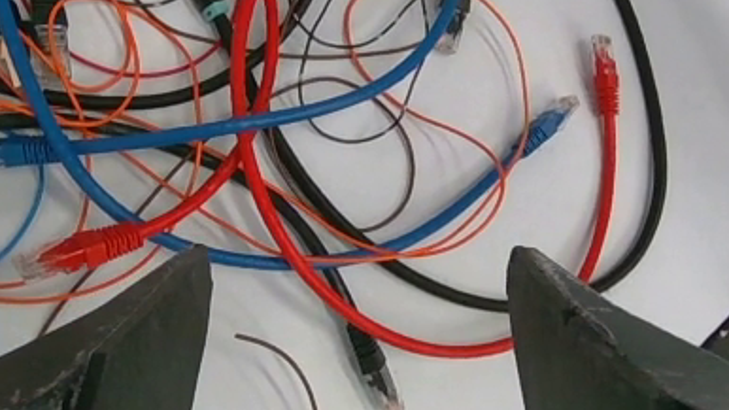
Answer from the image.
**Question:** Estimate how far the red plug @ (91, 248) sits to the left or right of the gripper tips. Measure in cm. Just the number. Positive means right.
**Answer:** -9.5

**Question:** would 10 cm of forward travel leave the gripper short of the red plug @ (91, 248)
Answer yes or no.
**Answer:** No.

